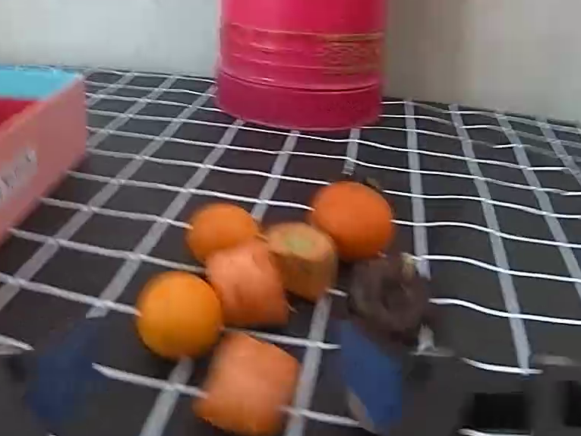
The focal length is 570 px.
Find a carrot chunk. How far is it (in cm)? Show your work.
Position in the image: (247, 394)
Edge pixels: (208, 371), (292, 405)
Size in the image = sqrt((292 - 208)^2 + (405 - 371)^2) = 91 px
True size: about 2.9 cm
Distance = focal length * true size / size in the image = 570 * 2.9 / 91 = 18.2 cm
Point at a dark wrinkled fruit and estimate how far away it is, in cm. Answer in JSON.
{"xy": [388, 292], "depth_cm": 21.0}
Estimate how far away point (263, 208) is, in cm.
31.6
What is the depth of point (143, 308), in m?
0.202
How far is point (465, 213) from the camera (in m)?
0.312
